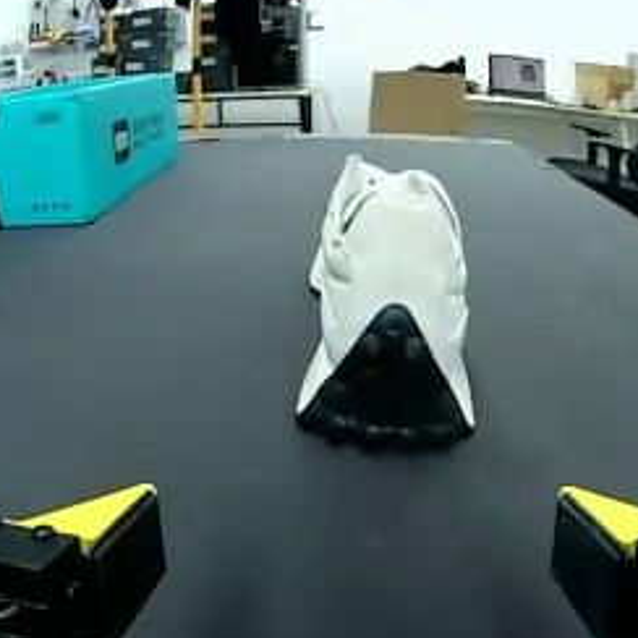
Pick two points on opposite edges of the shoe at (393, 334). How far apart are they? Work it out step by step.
Real size ≈ 13.2 cm
Edge pixels: (381, 443), (413, 170)
Apparent size = √((413 - 381)² + (443 - 170)²) = 275 px
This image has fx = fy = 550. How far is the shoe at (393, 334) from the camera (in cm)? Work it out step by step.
Depth = focal length × real size / apparent size = 550 × 13.2 / 275 = 26.4 cm
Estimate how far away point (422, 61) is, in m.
3.188
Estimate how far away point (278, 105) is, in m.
3.352
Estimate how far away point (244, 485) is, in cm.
24.1
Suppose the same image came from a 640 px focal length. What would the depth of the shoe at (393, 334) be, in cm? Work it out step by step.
Depth = focal length × real size / apparent size = 640 × 13.2 / 275 = 30.7 cm
